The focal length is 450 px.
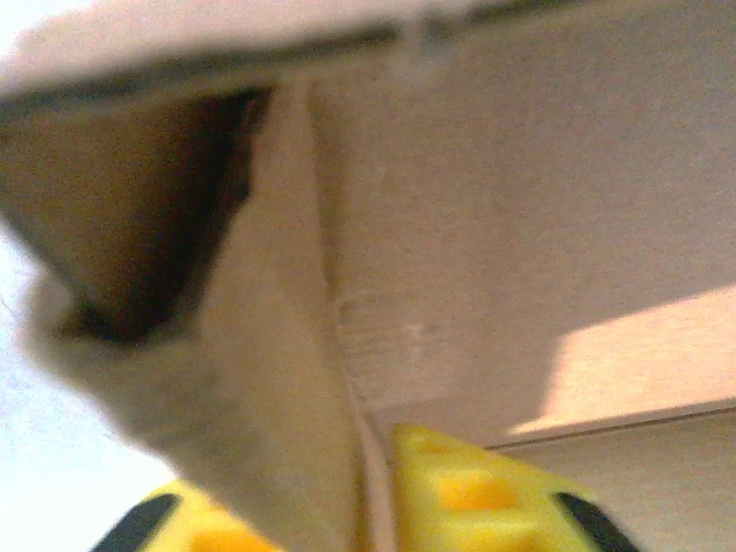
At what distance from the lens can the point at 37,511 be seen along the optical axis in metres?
0.225

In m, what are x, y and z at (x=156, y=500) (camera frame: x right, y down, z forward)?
(-0.029, 0.032, 0.063)

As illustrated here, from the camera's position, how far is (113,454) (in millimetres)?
233

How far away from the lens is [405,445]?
80mm

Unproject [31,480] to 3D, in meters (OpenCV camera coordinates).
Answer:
(-0.165, 0.102, 0.224)

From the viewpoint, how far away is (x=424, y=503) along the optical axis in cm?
6.3

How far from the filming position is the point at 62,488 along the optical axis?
22.7cm

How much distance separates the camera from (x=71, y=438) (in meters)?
0.228

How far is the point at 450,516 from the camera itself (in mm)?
59

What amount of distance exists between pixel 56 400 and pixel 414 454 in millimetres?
223

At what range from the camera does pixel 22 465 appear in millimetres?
223

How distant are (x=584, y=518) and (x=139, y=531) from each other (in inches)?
2.24

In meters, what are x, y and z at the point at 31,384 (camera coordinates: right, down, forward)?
(-0.164, 0.053, 0.222)

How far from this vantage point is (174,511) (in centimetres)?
6.1

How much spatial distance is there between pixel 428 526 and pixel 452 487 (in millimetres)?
13
